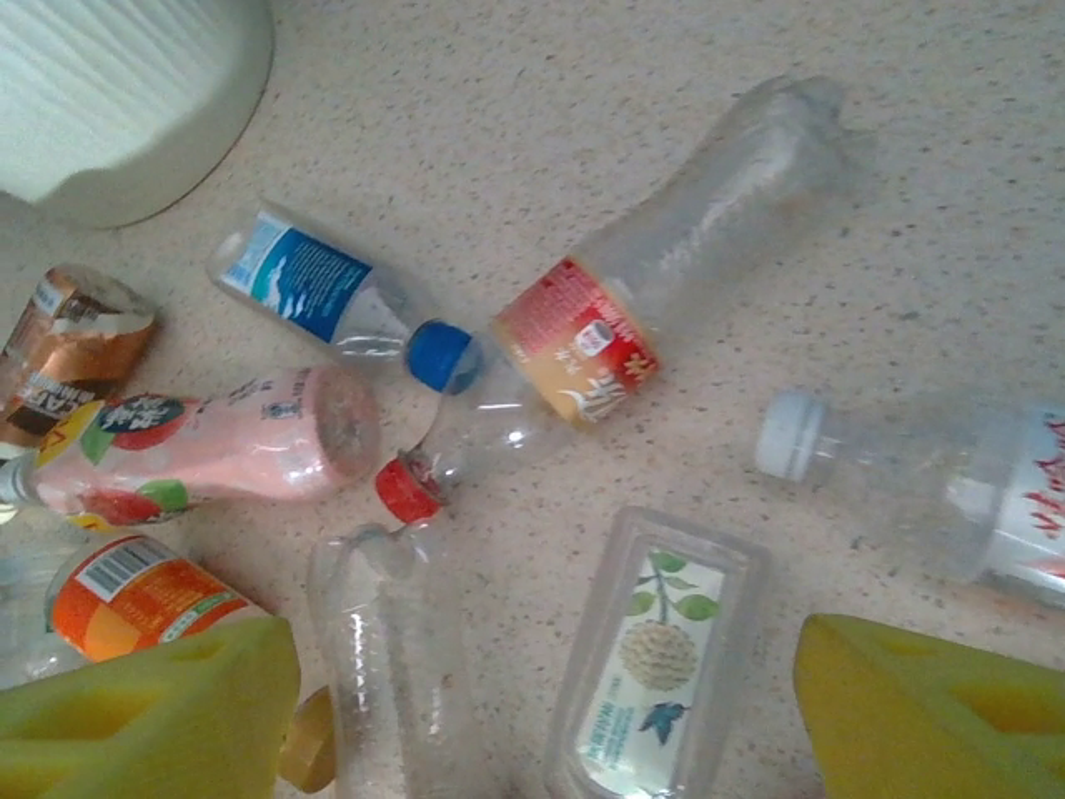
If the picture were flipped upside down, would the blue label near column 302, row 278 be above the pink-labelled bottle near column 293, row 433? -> no
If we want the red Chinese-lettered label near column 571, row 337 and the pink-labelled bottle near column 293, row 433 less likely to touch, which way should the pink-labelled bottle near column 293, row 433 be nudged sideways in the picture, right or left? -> left
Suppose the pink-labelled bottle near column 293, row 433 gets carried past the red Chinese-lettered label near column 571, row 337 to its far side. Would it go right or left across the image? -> right
